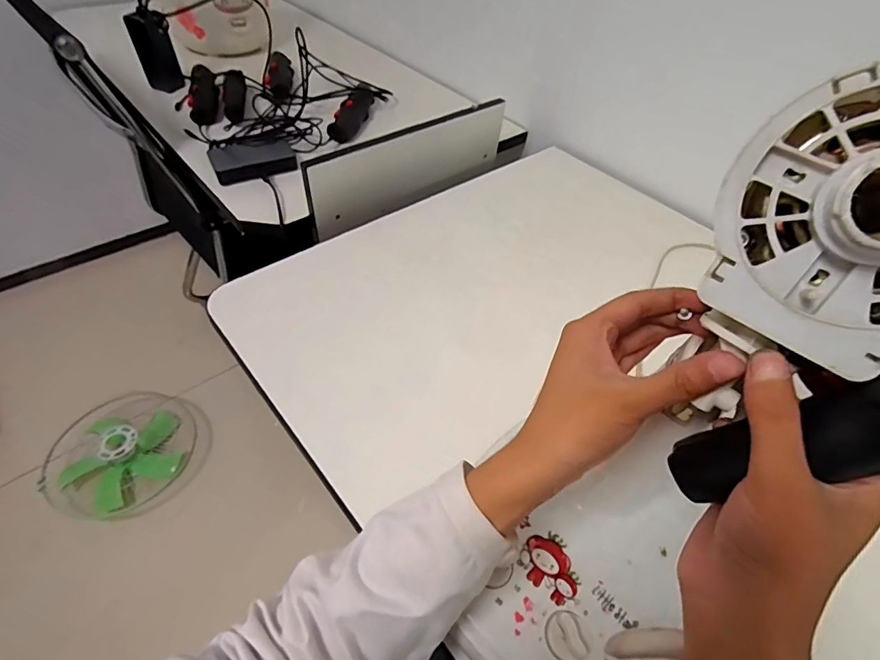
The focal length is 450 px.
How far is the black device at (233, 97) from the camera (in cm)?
88.7
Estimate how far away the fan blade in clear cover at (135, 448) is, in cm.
112.7
